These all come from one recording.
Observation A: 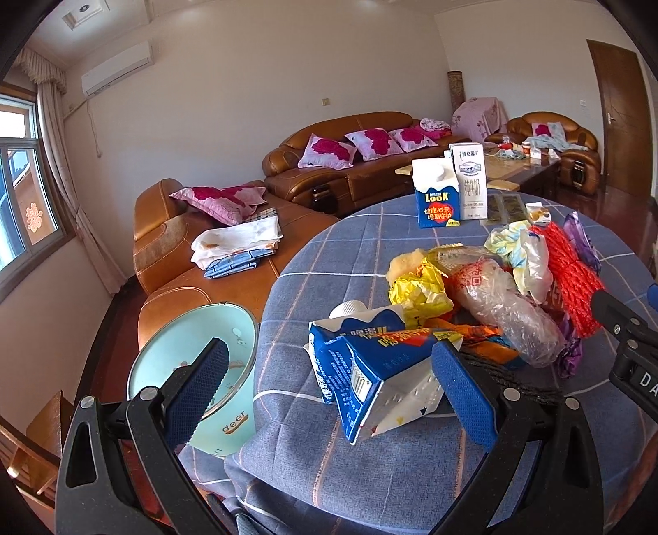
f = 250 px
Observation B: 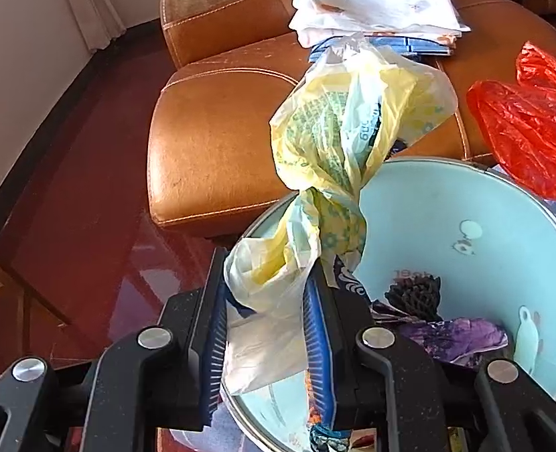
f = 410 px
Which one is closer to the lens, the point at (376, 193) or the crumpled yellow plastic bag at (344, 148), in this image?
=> The crumpled yellow plastic bag at (344, 148)
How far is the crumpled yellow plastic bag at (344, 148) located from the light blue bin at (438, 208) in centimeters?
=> 19 cm
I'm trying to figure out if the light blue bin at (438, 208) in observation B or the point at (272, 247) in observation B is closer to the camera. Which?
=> The point at (272, 247) in observation B
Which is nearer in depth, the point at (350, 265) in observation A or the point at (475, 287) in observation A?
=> The point at (475, 287) in observation A
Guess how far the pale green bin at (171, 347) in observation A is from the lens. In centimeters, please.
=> 35 cm
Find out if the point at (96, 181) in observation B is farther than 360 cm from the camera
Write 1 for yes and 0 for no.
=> 0
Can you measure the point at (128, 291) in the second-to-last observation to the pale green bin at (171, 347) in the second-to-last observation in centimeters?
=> 252 cm
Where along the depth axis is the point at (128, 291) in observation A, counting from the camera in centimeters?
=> 205 cm
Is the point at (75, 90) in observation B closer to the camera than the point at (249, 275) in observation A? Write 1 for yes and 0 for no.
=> 0
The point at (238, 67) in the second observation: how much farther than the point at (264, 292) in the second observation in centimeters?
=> 78 cm
